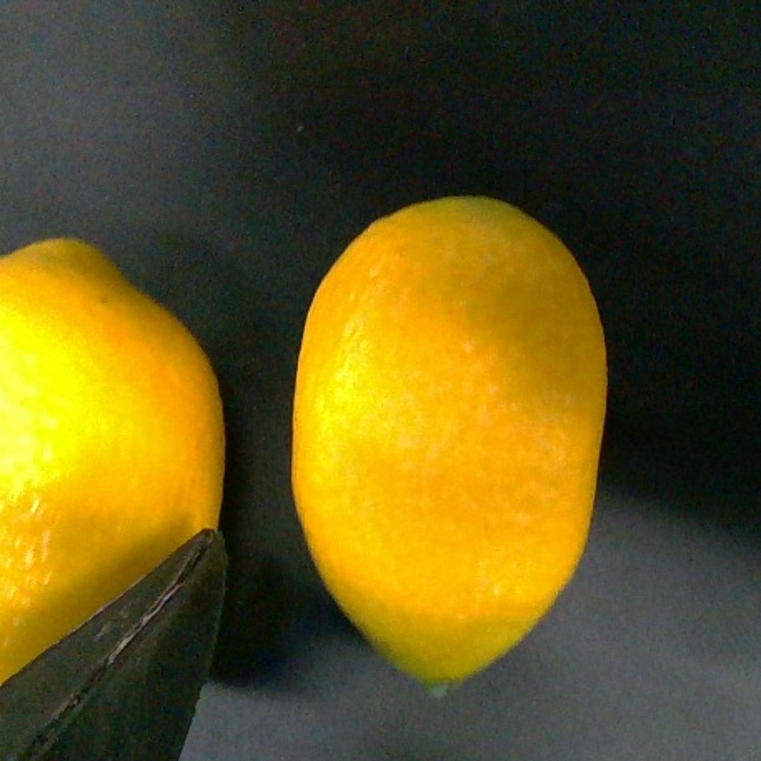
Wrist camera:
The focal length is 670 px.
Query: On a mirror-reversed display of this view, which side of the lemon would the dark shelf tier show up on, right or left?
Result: left
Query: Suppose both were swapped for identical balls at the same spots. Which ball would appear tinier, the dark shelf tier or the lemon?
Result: the dark shelf tier
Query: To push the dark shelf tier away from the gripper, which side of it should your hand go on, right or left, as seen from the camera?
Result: left
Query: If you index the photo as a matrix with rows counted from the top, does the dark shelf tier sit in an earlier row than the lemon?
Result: yes
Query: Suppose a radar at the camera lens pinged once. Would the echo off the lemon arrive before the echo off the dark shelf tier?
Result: yes
